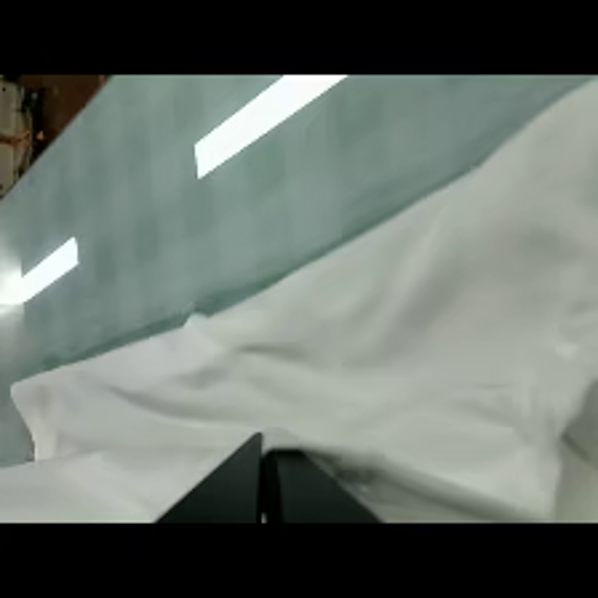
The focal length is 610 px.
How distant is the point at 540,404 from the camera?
0.843 ft

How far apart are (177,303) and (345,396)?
0.190 metres

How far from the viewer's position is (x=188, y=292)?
0.467 metres

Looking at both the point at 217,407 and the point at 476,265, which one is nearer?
the point at 476,265

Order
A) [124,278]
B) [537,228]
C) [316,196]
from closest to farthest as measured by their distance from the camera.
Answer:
[537,228] → [316,196] → [124,278]

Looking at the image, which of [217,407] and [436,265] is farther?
[217,407]

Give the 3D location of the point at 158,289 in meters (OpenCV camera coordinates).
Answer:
(-0.082, -0.035, 0.500)

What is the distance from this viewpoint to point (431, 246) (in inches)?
11.71

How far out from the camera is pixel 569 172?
251 millimetres

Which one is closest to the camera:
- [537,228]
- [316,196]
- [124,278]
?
[537,228]

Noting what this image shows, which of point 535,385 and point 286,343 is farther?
point 286,343

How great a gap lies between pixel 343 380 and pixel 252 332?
79 millimetres

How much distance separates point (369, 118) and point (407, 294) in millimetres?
101

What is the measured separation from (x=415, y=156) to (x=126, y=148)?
30.4cm

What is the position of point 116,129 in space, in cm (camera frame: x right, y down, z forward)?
(-12.8, -18.1, 54.6)

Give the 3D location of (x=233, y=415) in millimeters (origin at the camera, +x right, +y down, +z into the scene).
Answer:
(-17, 53, 396)

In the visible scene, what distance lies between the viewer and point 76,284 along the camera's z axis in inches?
24.20

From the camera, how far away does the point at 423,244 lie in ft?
0.992

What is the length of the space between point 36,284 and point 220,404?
1.242 ft

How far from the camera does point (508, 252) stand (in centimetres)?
27.1

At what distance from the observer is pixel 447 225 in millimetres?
292

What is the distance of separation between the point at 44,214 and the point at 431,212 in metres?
0.493

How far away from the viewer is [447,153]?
0.296 meters
